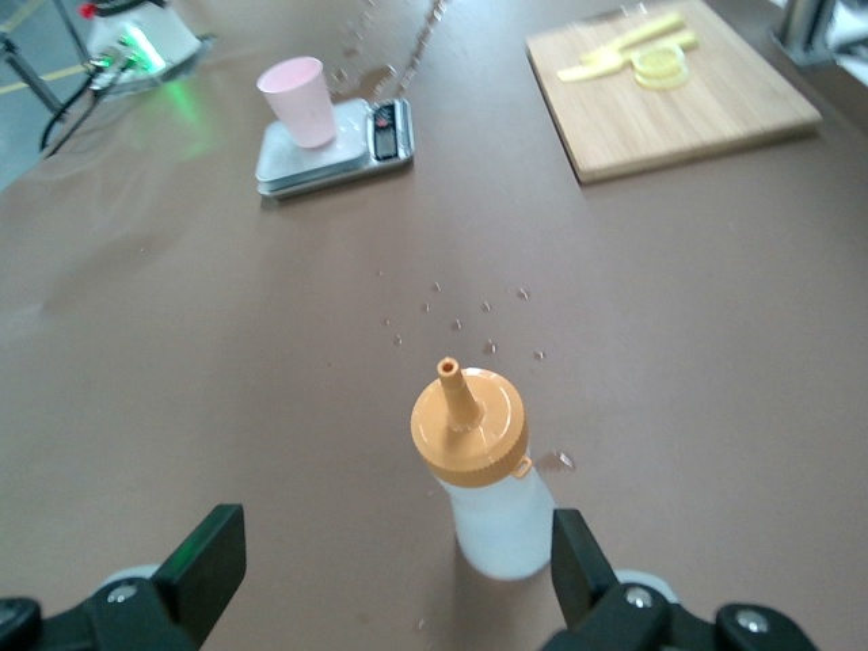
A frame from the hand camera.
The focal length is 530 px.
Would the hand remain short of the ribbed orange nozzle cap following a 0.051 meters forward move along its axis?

yes

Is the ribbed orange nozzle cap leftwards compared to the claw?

no

